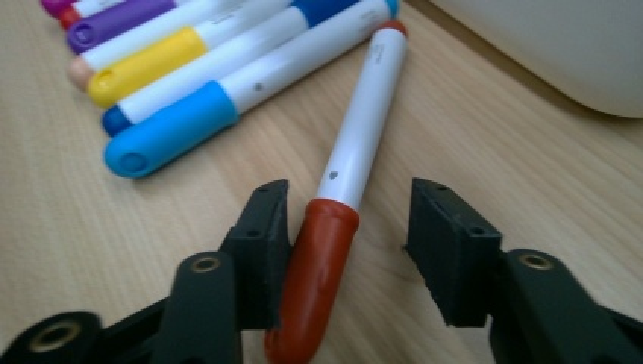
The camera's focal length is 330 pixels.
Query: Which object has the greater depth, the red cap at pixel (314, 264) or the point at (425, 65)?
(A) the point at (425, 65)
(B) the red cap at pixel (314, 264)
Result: (A)
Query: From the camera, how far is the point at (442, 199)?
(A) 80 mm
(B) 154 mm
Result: (A)
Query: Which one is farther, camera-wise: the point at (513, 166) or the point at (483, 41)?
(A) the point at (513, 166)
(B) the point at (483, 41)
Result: (B)
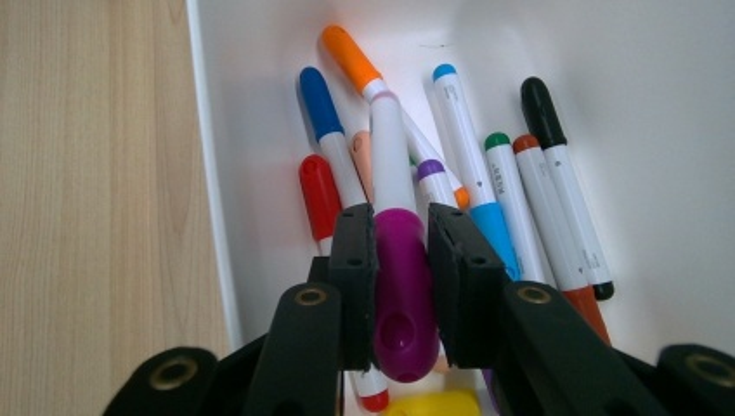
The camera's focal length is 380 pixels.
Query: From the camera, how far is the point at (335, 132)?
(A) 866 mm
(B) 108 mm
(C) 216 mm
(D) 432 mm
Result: (C)
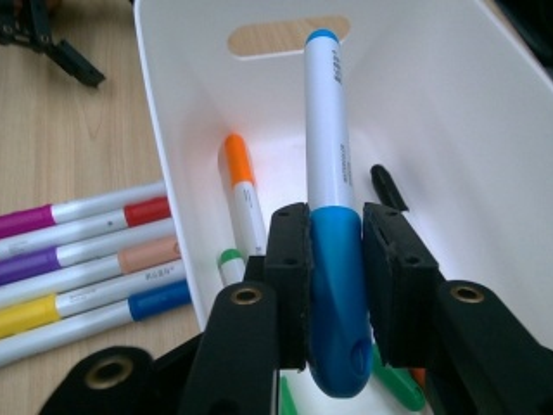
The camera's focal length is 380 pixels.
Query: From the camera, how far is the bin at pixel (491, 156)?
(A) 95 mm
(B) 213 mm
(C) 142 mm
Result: (B)
